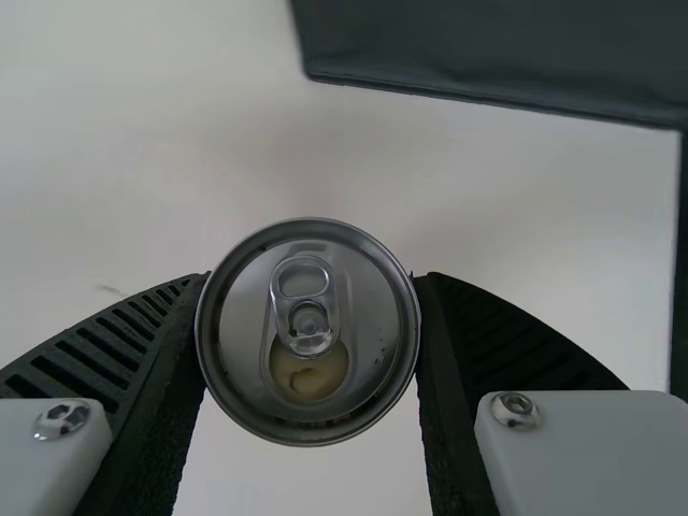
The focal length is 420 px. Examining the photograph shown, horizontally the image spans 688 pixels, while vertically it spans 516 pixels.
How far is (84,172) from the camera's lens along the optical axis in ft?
1.081

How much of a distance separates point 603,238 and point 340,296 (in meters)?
0.273

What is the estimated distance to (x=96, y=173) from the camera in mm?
329

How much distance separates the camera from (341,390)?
0.096 metres

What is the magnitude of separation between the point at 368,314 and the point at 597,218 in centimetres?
27.1

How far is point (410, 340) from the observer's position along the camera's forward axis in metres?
0.098

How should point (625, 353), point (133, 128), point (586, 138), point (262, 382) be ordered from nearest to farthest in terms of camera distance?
point (262, 382), point (625, 353), point (586, 138), point (133, 128)

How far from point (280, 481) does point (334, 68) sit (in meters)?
0.298

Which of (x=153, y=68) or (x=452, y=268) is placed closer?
(x=452, y=268)

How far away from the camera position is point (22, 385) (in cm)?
7.3

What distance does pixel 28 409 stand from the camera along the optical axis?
0.209ft

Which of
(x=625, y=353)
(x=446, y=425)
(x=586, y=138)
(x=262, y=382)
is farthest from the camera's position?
(x=586, y=138)

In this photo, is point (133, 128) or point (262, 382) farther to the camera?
point (133, 128)

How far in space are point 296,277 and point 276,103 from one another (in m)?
0.266

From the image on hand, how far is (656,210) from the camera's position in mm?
300

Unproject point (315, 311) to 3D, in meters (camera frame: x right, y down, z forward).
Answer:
(-0.007, 0.012, 0.096)

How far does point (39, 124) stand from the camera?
0.339 metres

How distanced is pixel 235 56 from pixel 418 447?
0.326 metres

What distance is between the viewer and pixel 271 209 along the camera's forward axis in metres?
0.316

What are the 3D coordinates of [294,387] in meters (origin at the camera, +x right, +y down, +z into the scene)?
(-0.012, 0.029, 0.095)

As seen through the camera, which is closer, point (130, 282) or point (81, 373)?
point (81, 373)

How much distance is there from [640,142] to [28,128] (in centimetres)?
47.6

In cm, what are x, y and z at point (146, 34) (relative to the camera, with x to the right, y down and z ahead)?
(-16.4, -18.5, 34.7)
